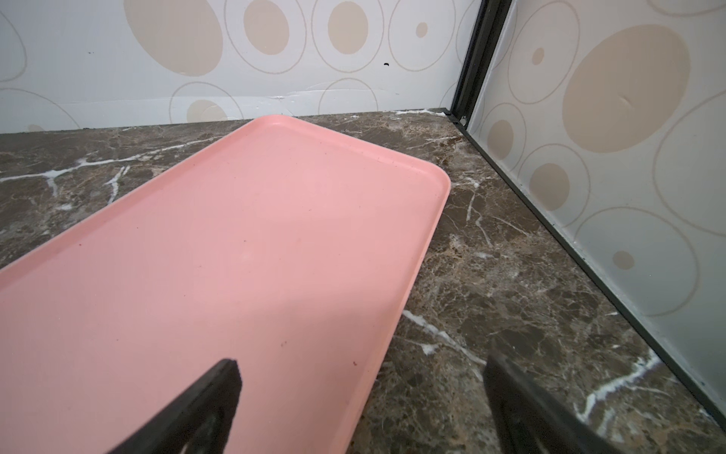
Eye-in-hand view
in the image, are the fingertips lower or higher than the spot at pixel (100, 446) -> higher
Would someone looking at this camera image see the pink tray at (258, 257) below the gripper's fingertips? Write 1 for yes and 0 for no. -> 0
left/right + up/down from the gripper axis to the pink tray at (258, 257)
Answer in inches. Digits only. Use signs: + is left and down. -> 3.4, 1.3
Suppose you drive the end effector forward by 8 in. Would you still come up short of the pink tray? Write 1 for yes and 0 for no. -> 0
